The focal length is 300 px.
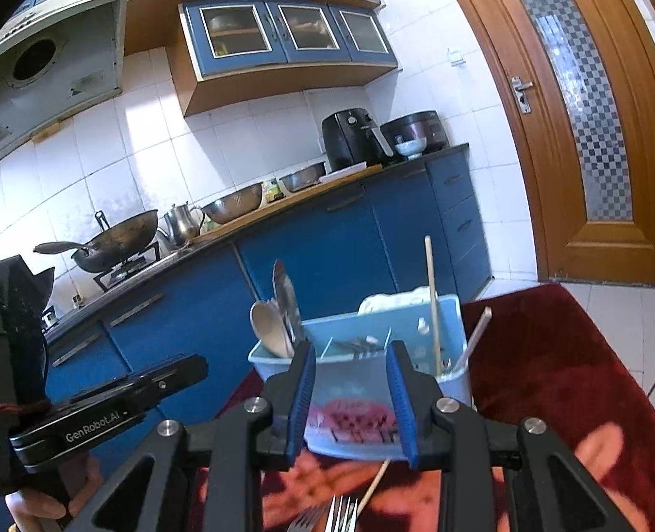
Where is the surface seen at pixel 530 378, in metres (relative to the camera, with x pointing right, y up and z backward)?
(0.227, -0.127, -0.261)

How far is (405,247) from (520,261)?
0.813m

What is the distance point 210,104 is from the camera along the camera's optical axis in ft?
3.500

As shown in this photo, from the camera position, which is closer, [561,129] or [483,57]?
[561,129]

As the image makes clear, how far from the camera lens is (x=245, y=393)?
0.456m

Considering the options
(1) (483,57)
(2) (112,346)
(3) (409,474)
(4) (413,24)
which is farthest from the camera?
(4) (413,24)

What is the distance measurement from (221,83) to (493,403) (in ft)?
3.921

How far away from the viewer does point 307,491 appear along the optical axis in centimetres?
23.7

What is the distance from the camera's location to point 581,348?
0.253 metres

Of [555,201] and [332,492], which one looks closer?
[332,492]

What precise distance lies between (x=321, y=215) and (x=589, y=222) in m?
1.238

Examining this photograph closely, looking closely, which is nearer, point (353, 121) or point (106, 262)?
point (106, 262)

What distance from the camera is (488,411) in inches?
9.90

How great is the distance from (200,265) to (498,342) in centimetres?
63.1

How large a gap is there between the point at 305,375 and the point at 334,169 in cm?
129.1

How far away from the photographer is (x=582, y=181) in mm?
936

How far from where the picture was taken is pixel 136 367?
56.8 centimetres

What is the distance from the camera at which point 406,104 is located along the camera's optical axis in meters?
1.478

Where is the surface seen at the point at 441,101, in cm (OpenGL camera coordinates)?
(58.3, 87.7, -131.8)

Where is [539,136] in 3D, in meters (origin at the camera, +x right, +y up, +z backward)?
(0.952, 0.609, -1.010)

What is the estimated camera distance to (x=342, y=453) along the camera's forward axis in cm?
27.2

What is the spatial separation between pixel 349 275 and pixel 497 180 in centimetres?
99.5

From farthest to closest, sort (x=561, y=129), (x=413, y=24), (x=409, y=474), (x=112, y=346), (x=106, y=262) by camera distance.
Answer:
1. (x=413, y=24)
2. (x=561, y=129)
3. (x=106, y=262)
4. (x=112, y=346)
5. (x=409, y=474)
